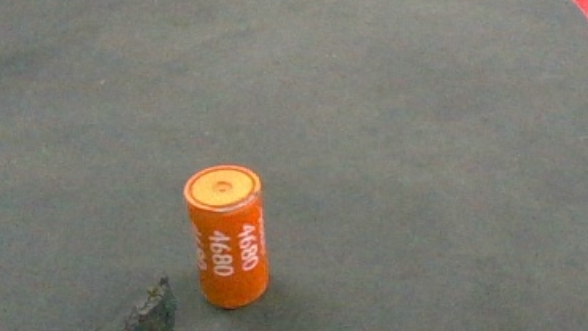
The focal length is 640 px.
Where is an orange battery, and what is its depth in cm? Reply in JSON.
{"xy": [226, 236], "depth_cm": 37.7}
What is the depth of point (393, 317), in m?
0.41
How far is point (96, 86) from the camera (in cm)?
70.8
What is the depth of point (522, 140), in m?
0.62
